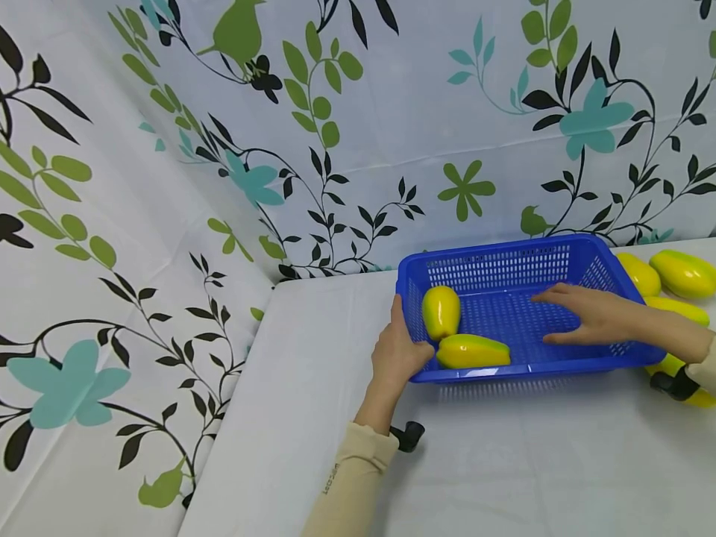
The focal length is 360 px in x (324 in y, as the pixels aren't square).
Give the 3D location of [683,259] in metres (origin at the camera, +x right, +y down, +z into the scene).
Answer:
(0.533, -0.017, 0.525)

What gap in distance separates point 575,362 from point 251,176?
0.623 metres

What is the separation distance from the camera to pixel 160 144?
60.0cm

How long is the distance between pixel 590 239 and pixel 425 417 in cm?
41.4

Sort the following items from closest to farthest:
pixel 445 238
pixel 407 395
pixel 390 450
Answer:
1. pixel 390 450
2. pixel 407 395
3. pixel 445 238

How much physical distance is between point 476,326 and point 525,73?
0.440 meters

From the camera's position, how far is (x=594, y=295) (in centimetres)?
42.4

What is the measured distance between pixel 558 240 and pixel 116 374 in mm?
669

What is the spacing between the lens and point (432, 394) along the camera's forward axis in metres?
0.549

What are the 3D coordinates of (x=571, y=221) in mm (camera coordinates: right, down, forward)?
(408, -100, 644)

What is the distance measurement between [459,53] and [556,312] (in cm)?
47.2

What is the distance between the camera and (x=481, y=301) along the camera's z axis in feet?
2.115

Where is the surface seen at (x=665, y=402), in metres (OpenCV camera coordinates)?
(0.413, 0.202, 0.435)

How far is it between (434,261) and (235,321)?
393mm

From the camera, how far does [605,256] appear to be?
0.526 metres

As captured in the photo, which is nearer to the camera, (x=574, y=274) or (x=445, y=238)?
(x=574, y=274)

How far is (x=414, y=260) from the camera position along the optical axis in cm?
63.7

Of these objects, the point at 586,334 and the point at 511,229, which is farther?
the point at 511,229

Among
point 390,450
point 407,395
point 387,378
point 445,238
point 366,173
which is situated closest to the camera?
point 390,450

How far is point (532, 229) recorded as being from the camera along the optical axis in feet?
2.196

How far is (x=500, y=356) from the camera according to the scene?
1.657ft

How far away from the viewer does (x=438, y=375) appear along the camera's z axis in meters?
0.477

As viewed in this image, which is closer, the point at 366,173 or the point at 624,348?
the point at 624,348
